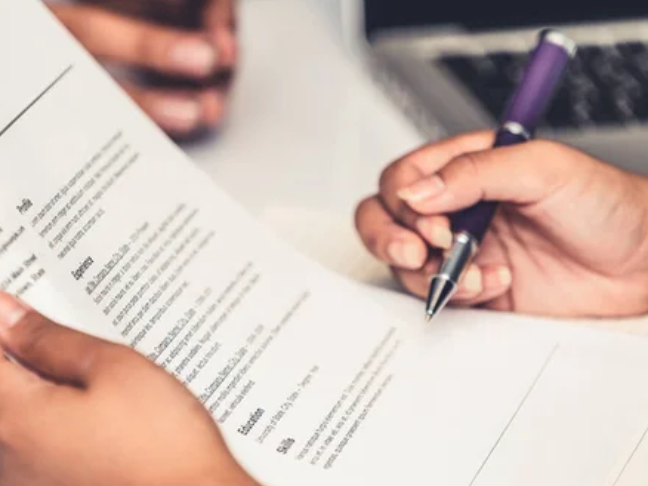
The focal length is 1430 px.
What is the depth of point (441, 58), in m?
0.714
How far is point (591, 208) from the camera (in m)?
0.572
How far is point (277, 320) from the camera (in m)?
0.526
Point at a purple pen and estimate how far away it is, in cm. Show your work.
Position in the image: (508, 134)
Opposite edges: (428, 320), (561, 33)
Size in the image = √((561 − 428)² + (320 − 33)²) = 316 px
Actual size ≈ 13.0 cm
Depth = focal length × actual size ÷ size in the image = 1430 × 13.0 ÷ 316 = 58.8 cm
